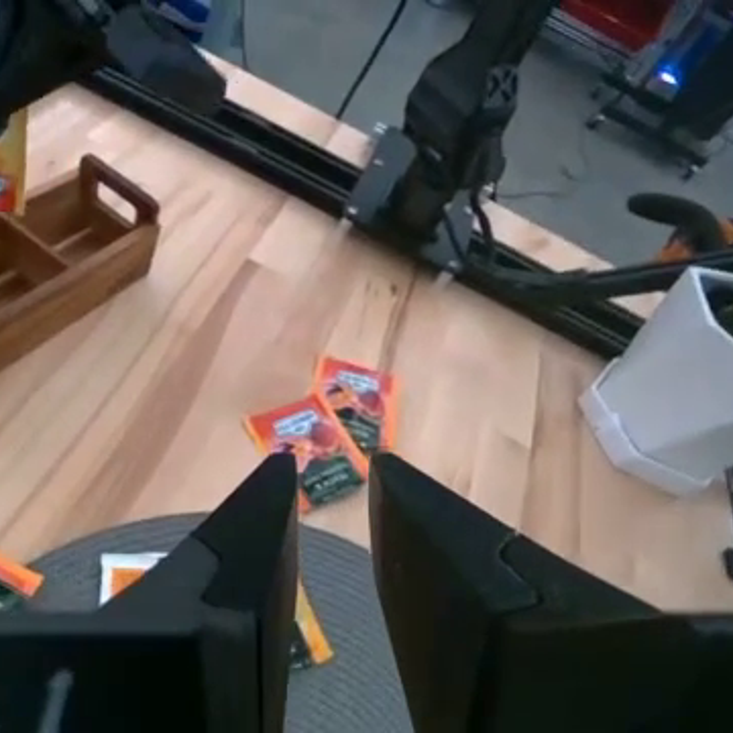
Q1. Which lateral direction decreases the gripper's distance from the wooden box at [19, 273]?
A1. Left.

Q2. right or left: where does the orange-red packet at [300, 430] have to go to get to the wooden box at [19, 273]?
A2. Left.

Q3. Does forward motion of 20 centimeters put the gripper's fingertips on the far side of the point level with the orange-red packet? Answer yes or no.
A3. No.

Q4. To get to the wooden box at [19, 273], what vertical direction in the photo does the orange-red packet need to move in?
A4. Up.

